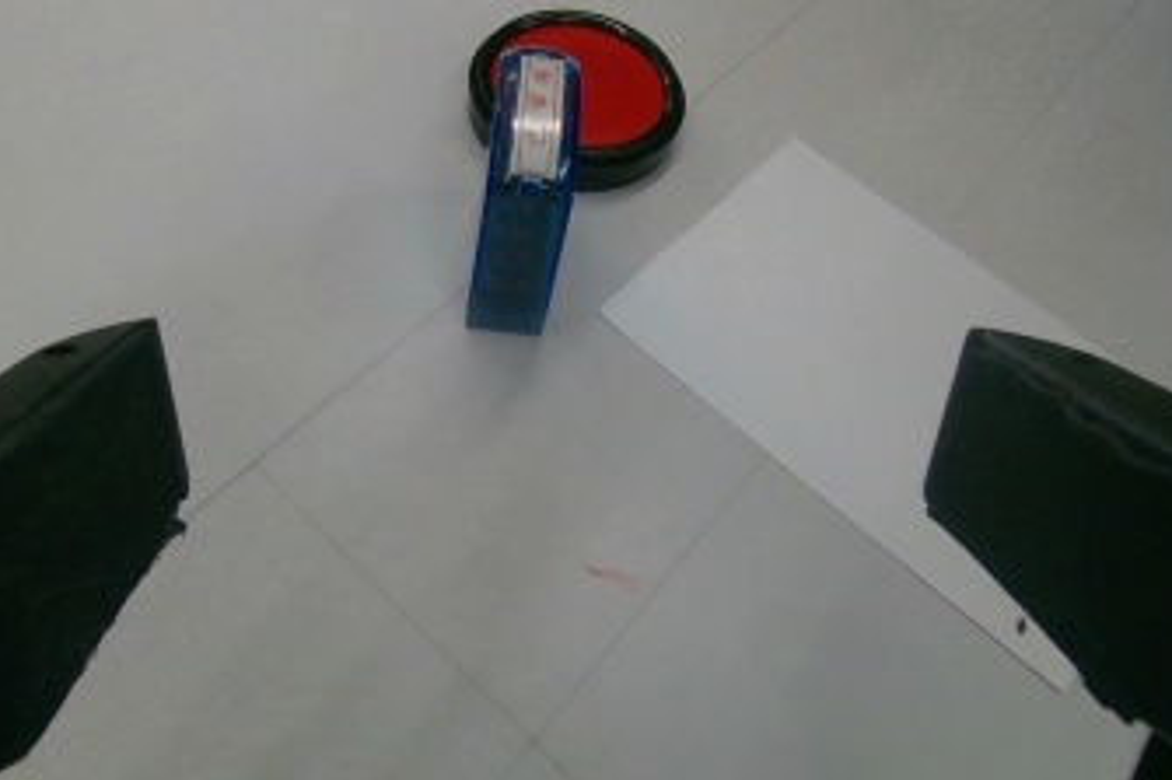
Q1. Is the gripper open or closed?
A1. The gripper is open.

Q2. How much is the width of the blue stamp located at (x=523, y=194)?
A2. About 0.019 metres.

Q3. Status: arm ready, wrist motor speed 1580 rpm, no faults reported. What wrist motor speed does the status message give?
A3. 1580 rpm

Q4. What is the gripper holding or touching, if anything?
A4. Nothing

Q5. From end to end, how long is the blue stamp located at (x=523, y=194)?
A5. About 0.069 metres.

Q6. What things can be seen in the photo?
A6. Blue stamp, round red ink pad, white paper, gripper fingers

